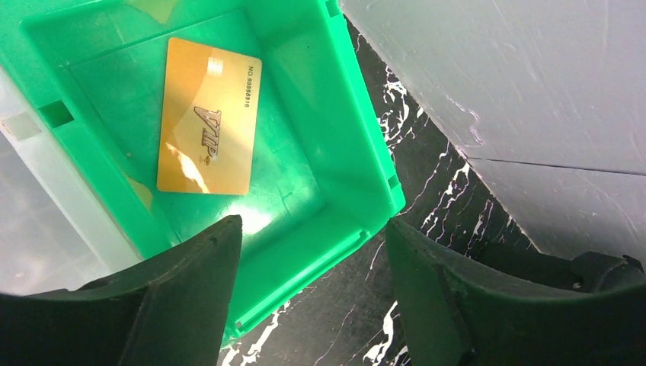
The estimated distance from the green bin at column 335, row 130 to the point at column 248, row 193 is 7 centimeters.
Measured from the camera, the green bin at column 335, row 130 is 18 centimeters away.
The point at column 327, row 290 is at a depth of 26 centimeters.
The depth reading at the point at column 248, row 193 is 22 centimeters.
